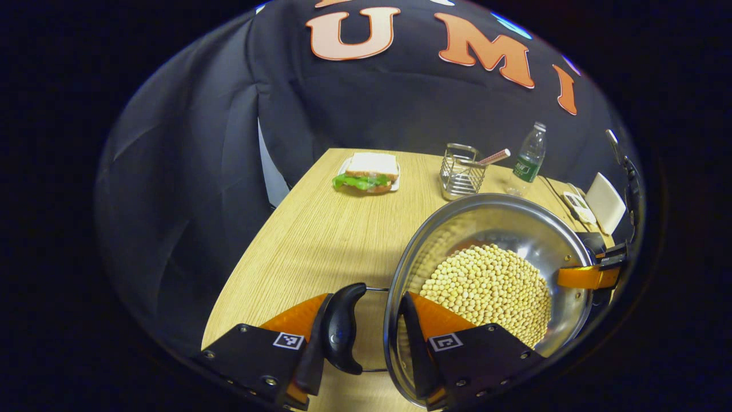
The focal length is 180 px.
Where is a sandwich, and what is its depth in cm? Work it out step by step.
Location: (372, 170)
Endpoints: (345, 171), (398, 174)
Apparent size = √((398 - 345)² + (174 - 171)²) = 53 px
True size ≈ 9.9 cm
Depth = focal length × true size / apparent size = 180 × 9.9 / 53 = 33.6 cm
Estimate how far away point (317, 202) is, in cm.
32.9
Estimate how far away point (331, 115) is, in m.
0.533
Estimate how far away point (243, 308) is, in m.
0.161
